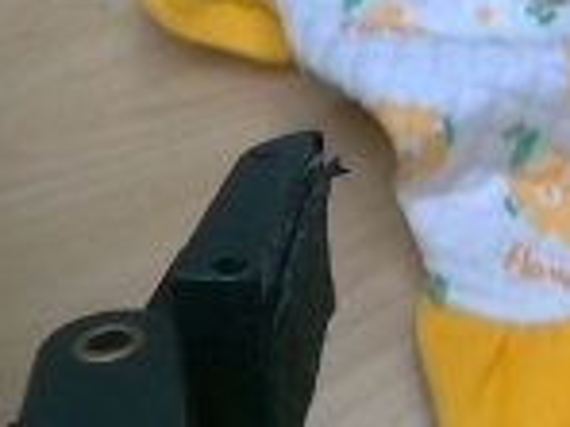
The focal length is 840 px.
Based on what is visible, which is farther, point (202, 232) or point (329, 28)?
point (329, 28)

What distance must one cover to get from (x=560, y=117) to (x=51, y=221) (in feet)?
0.505

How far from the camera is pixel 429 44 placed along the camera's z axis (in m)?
0.237

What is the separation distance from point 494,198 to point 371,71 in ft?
0.165

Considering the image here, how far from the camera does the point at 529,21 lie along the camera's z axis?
0.280 meters

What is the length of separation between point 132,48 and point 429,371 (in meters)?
0.162

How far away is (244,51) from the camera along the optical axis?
0.940 feet

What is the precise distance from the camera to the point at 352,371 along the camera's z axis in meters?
0.225

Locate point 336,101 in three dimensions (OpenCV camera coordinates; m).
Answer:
(0.018, -0.038, 0.280)

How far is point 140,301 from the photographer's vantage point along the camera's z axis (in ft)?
0.803

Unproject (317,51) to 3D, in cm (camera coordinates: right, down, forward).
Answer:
(1.0, -4.8, 24.9)

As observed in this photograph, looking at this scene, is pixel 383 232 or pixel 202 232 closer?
pixel 202 232

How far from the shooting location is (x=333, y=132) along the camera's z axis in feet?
0.895

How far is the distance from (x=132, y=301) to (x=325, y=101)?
0.090 meters

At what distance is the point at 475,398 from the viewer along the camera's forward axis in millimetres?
209

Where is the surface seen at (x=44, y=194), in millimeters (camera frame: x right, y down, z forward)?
(-72, -7, 271)

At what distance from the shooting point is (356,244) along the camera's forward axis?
24.8 centimetres

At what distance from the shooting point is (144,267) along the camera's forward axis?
9.89 inches

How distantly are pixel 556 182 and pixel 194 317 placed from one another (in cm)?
18.6

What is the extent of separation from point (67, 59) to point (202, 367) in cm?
24.8
